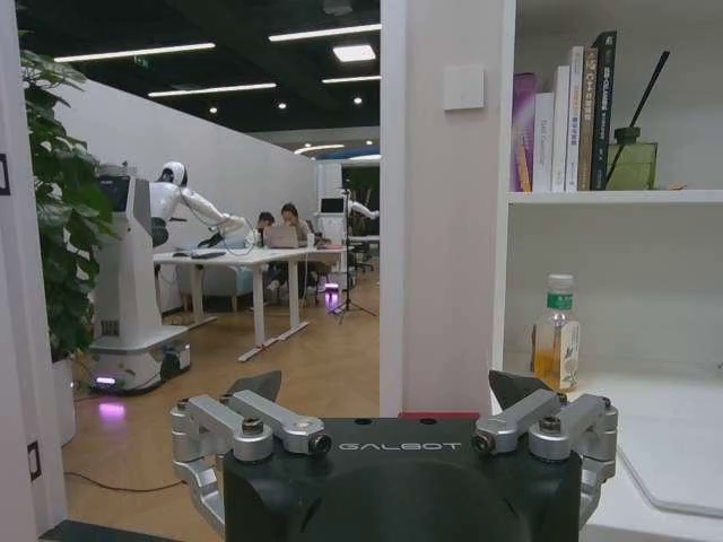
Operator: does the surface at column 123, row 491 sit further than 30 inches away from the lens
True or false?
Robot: True.
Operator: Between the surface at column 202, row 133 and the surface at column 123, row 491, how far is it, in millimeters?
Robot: Around 4324 millimeters.
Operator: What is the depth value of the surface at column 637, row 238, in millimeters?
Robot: Around 916 millimeters.
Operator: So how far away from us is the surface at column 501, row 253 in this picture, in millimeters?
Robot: Around 754 millimeters.
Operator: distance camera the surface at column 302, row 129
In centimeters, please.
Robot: Around 668.1 centimeters.
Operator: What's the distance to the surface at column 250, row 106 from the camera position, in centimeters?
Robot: Around 680.7 centimeters.
